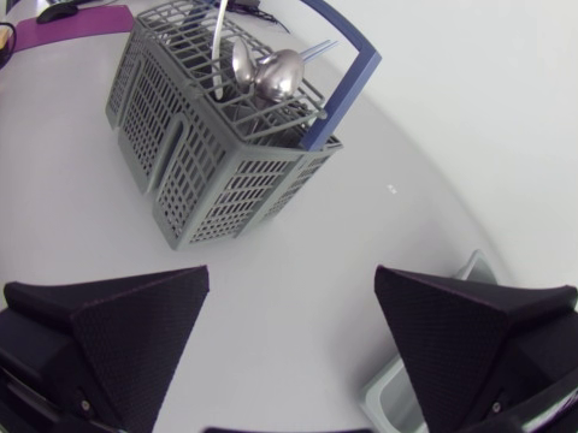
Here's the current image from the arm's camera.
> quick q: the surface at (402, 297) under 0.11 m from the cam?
Yes.
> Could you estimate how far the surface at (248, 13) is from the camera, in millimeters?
803 mm.
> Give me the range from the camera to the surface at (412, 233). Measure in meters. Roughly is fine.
0.44 m.
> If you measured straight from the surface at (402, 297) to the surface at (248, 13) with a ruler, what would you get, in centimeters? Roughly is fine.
108 cm.
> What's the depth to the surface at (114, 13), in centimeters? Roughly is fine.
46 cm.
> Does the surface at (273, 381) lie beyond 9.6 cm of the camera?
Yes.
